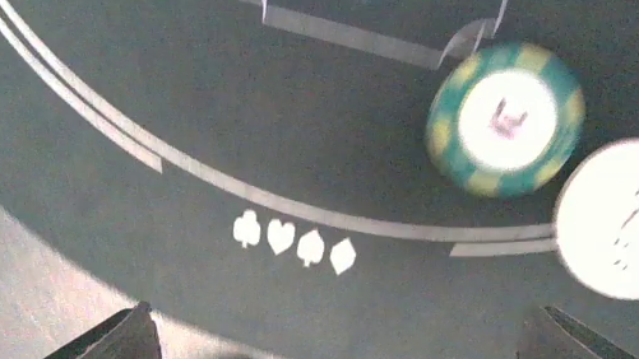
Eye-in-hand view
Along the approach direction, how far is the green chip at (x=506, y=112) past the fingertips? It's 6.0 cm.
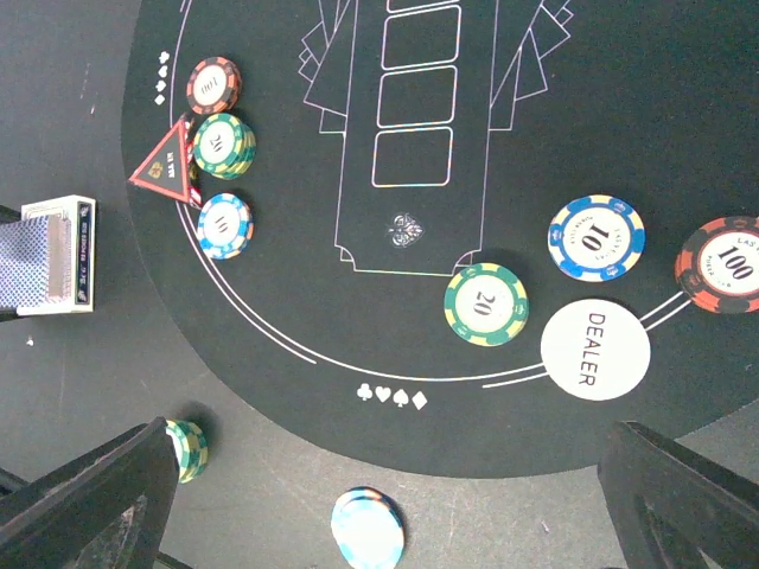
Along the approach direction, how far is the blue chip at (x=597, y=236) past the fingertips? It's 13.0 cm.
